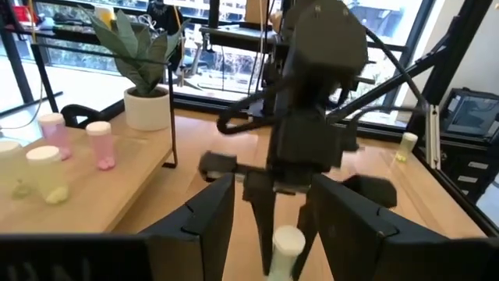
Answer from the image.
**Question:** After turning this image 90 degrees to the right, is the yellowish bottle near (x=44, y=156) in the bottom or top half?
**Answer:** top

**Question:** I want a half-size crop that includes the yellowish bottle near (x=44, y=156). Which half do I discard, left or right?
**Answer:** right

